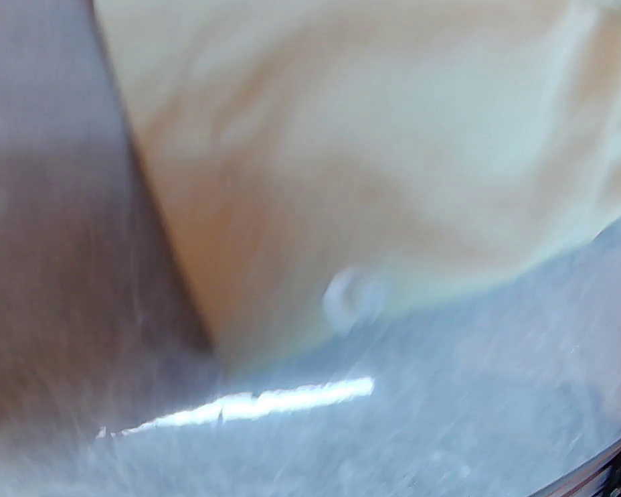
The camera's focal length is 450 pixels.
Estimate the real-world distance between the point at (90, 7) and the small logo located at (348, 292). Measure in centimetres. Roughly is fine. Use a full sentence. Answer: The direct distance between the point at (90, 7) and the small logo located at (348, 292) works out to 13 cm.
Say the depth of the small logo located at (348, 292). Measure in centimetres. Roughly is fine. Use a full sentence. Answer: Measured from the camera, the small logo located at (348, 292) is 16 cm away.
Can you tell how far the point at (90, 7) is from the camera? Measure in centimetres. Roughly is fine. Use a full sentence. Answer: The point at (90, 7) lies at roughly 11 cm from the camera.
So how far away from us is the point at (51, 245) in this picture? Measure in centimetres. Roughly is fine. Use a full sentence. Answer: In camera coordinates, the point at (51, 245) has a depth of 11 cm.
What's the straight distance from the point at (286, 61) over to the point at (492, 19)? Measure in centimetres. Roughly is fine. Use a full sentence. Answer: Between the point at (286, 61) and the point at (492, 19), the distance is 12 cm.
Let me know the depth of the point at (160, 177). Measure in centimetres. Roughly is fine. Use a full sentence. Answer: The point at (160, 177) appears at a camera distance of 13 cm.
